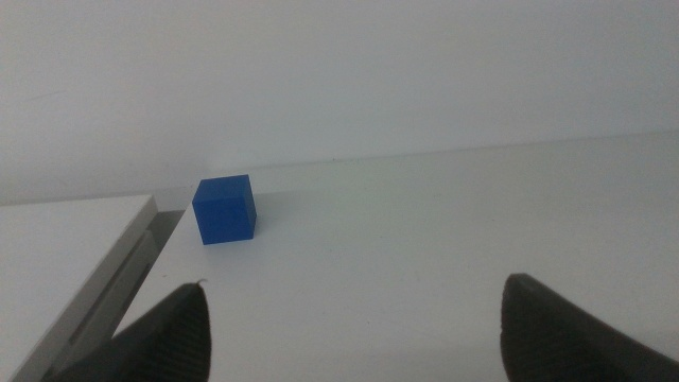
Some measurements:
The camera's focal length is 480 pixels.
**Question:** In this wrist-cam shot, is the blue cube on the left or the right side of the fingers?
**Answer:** left

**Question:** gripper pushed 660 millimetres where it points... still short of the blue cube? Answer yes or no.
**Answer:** no

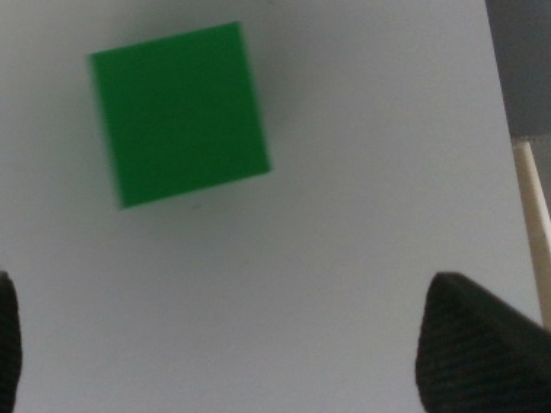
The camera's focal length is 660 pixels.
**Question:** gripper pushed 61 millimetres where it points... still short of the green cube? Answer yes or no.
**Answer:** yes

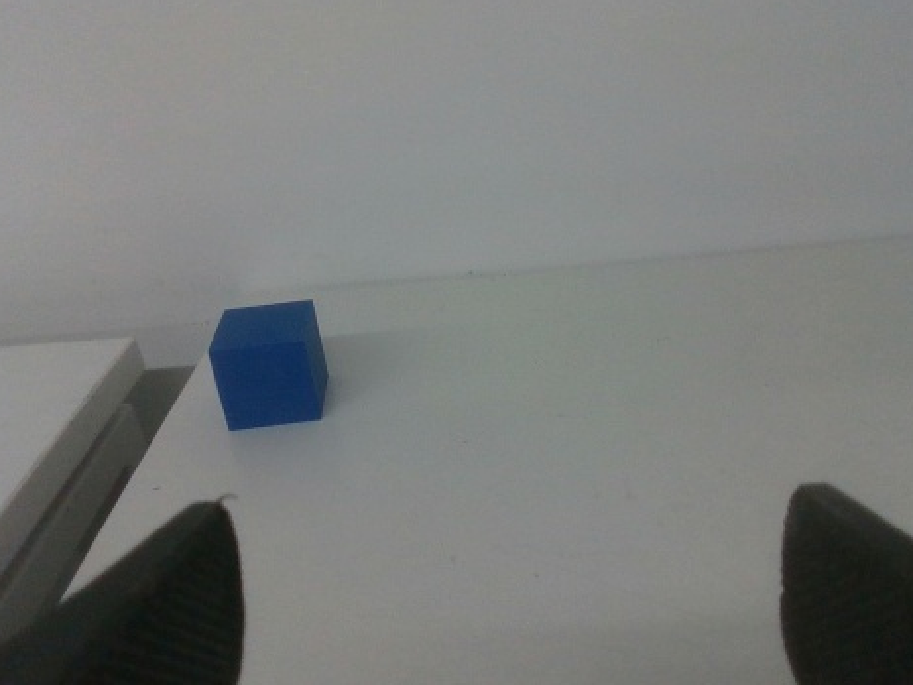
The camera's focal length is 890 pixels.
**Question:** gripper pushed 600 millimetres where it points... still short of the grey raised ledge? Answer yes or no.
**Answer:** no

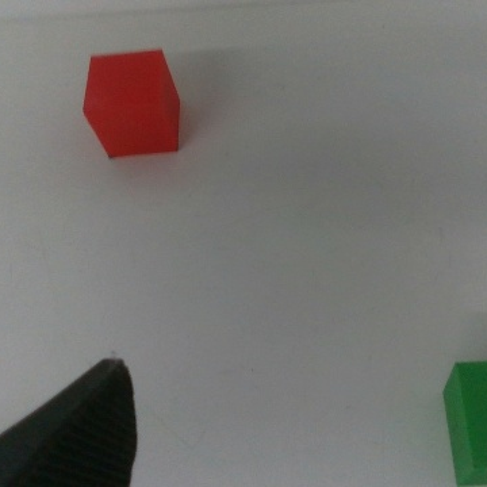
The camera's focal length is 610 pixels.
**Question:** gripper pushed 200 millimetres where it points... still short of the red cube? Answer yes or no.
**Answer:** yes

